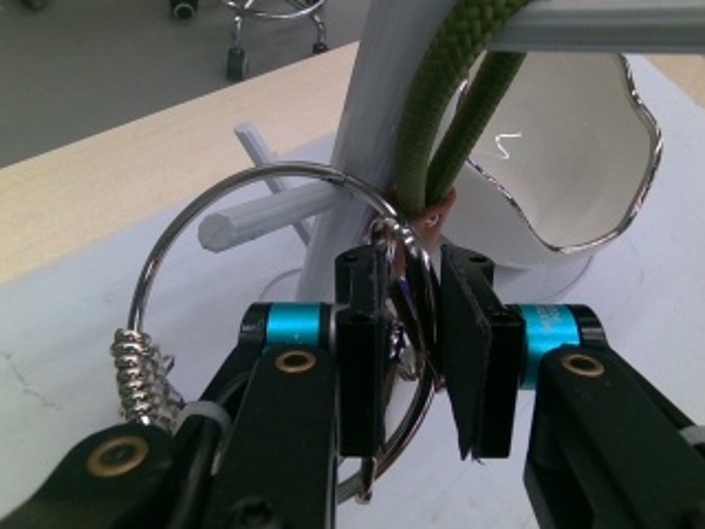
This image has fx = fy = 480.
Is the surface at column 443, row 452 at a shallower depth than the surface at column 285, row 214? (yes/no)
No.

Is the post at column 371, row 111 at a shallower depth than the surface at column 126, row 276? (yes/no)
Yes.

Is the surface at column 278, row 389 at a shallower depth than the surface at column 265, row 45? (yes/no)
Yes.

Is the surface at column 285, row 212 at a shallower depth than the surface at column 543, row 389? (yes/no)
No.

